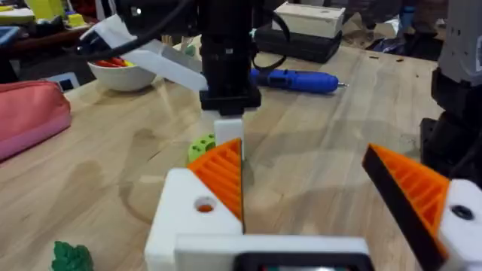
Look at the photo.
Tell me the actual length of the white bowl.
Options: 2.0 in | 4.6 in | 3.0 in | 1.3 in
4.6 in

